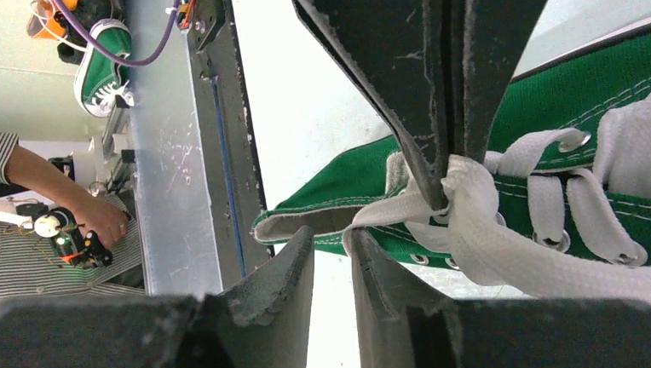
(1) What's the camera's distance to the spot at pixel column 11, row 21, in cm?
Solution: roughly 129.7cm
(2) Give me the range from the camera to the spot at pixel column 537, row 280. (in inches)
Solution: roughly 2.9in
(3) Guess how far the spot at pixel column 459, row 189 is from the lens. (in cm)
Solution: roughly 9.0cm
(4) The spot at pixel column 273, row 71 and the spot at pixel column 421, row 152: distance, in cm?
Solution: roughly 26.6cm
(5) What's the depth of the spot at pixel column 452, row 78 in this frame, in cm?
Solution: roughly 7.1cm
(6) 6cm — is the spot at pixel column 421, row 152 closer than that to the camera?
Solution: no
